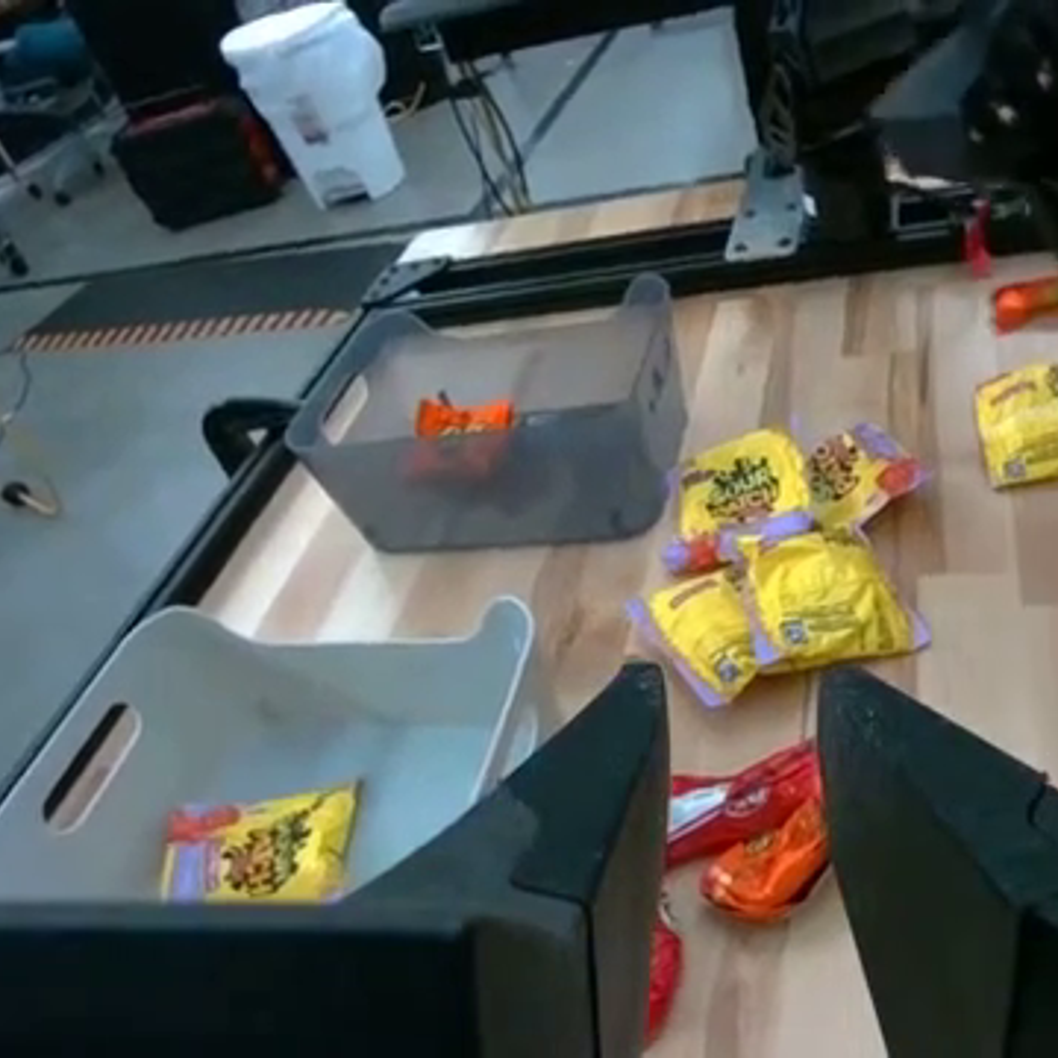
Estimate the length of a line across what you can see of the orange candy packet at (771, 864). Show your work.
Physical size ~ 2.7 cm
Opposite edges: (755, 837), (795, 902)
Apparent size = sqrt((795 - 755)**2 + (902 - 837)**2) = 76 px
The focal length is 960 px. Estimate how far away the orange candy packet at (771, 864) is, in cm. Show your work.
Distance from the camera = focal length * physical size / apparent size = 960 * 2.7 / 76 = 34.1 cm
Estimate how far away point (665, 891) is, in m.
0.35
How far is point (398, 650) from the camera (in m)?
0.40
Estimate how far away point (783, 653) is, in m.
0.39
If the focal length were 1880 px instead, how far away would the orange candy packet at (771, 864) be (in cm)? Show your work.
Distance from the camera = focal length * physical size / apparent size = 1880 * 2.7 / 76 = 66.8 cm
